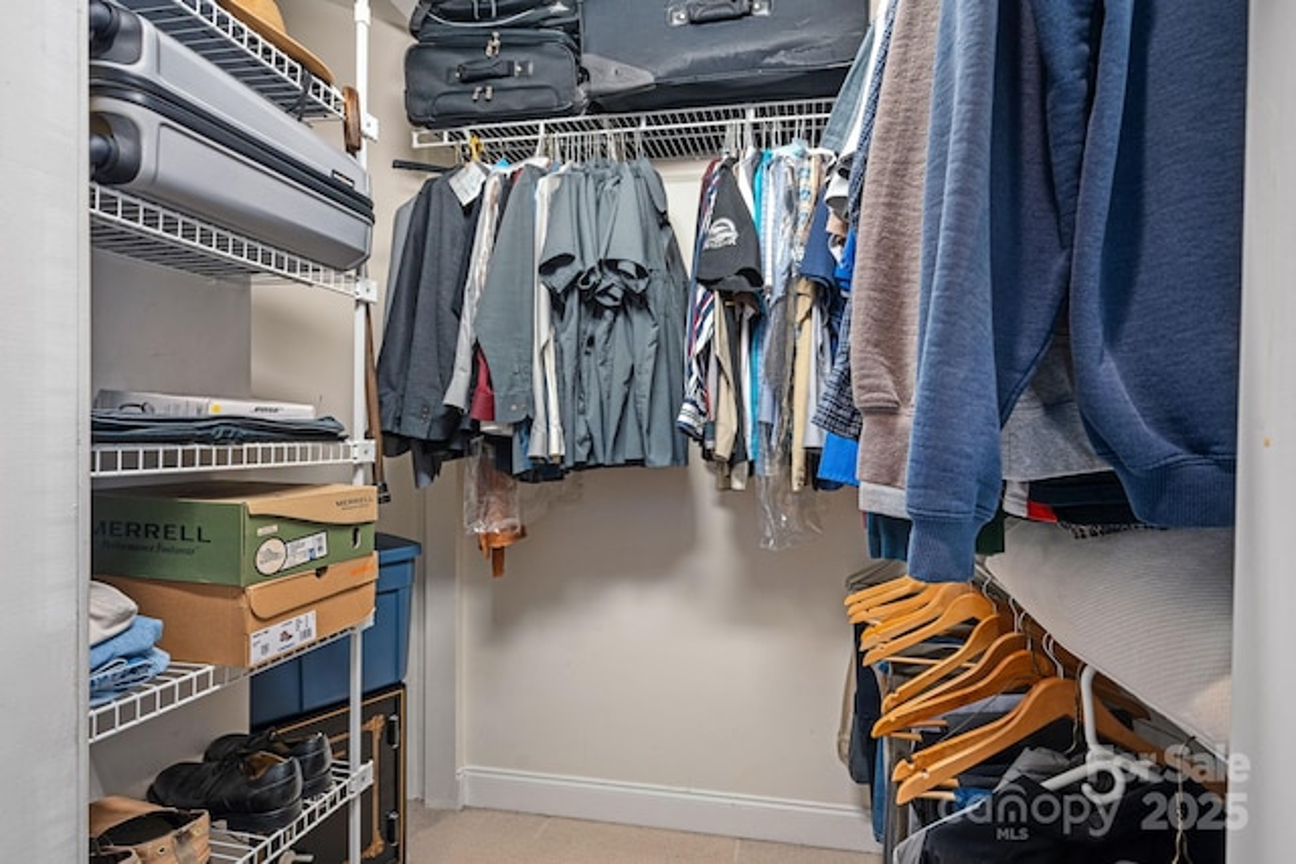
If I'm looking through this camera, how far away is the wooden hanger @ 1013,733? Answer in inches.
44.3 in
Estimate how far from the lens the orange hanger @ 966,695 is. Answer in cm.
121.6 cm
